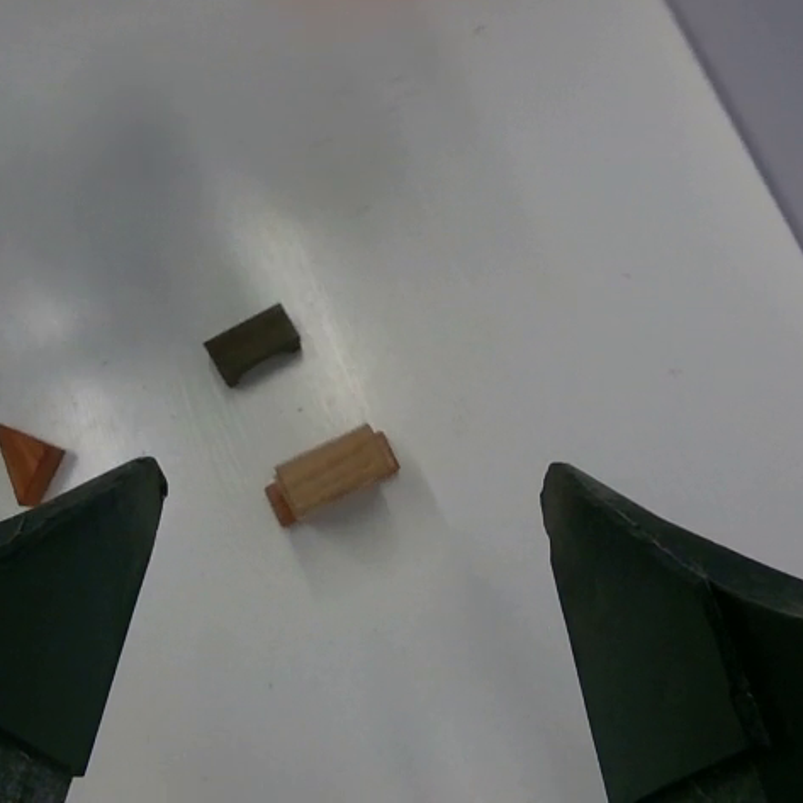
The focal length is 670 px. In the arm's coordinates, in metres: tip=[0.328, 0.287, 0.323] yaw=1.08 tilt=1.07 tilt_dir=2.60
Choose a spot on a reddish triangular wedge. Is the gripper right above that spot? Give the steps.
Reddish triangular wedge: pixel (33, 462)
Spot straight below the gripper: (334, 505)
Error right in the picture: about -0.191 m
Error up in the picture: about 0.026 m
Picture right, in the arm's axes = (cos(yaw), sin(yaw)) = (cos(1.08), sin(1.08)) = (0.471, 0.882)
Picture up, in the arm's axes = (-sin(yaw), cos(yaw)) = (-0.882, 0.471)
Move = error right * picture right + error up * picture up = -0.191 * (0.471, 0.882) + 0.026 * (-0.882, 0.471) = (-0.113, -0.156) m
New position = tip + move = (0.328, 0.287) + (-0.113, -0.156) = (0.215, 0.131) m
Length of the move = sqrt((-0.113)^2 + (-0.156)^2) = 0.193 m
Lined up (within 0.02 m)? 0.193 >= 0.02, so no
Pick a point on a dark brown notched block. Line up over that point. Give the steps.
Dark brown notched block: pixel (267, 335)
Spot straight below the gripper: (334, 505)
Error right in the picture: about -0.047 m
Error up in the picture: about 0.117 m
Picture right, in the arm's axes = (cos(yaw), sin(yaw)) = (cos(1.08), sin(1.08)) = (0.471, 0.882)
Picture up, in the arm's axes = (-sin(yaw), cos(yaw)) = (-0.882, 0.471)
Move = error right * picture right + error up * picture up = -0.047 * (0.471, 0.882) + 0.117 * (-0.882, 0.471) = (-0.125, 0.014) m
New position = tip + move = (0.328, 0.287) + (-0.125, 0.014) = (0.203, 0.301) m
Length of the move = sqrt((-0.125)^2 + 0.014^2) = 0.126 m
Lined up already (within 0.02 m)? 0.126 >= 0.02, so no
